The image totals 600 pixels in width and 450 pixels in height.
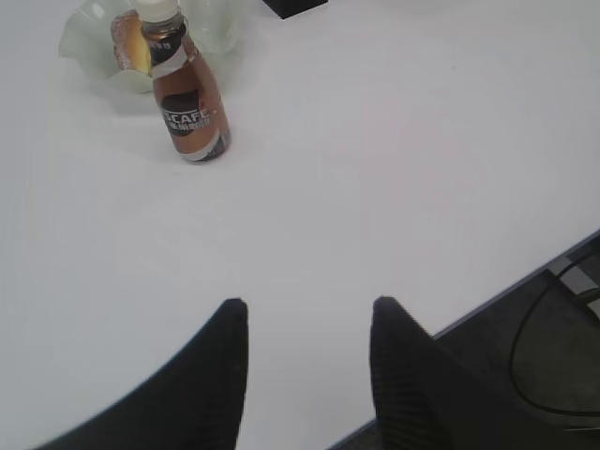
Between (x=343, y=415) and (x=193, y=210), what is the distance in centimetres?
22.4

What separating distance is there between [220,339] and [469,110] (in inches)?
17.95

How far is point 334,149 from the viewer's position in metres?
0.468

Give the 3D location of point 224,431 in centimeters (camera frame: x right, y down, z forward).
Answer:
(-1.5, 4.4, 9.3)

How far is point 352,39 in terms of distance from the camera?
575 millimetres

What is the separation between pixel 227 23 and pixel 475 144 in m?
0.329

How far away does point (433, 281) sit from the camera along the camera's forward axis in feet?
1.228

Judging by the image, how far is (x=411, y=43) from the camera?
1.842 feet

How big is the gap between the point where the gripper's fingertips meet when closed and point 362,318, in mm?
250

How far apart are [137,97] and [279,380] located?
14.49 inches

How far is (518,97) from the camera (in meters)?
0.492

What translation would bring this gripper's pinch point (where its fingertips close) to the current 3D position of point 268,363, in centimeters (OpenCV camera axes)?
(-2.6, 8.2, 22.4)

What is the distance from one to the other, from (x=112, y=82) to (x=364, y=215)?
30.2cm

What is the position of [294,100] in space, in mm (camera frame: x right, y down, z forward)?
(-6, -123, 516)

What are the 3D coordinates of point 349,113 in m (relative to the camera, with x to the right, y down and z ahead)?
(0.052, -0.104, 0.497)

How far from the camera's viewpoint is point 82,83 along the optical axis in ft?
1.836

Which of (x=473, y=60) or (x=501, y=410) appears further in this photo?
(x=473, y=60)

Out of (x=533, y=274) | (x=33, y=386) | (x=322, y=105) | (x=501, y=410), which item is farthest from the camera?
(x=322, y=105)

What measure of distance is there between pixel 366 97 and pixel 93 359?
36.7 cm

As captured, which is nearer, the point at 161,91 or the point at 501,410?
the point at 501,410

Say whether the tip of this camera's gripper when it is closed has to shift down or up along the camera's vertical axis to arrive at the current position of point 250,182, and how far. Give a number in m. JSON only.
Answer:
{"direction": "up", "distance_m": 0.059}

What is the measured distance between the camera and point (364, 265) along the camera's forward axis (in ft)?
1.270

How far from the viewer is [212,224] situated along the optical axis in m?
0.423

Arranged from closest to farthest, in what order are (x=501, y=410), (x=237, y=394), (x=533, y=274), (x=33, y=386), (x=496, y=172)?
(x=501, y=410) < (x=237, y=394) < (x=33, y=386) < (x=533, y=274) < (x=496, y=172)

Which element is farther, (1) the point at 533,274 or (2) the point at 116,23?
(2) the point at 116,23

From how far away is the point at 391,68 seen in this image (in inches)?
21.08

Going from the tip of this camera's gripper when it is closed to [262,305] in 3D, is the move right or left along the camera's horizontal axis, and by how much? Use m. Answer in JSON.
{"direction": "left", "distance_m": 0.033}
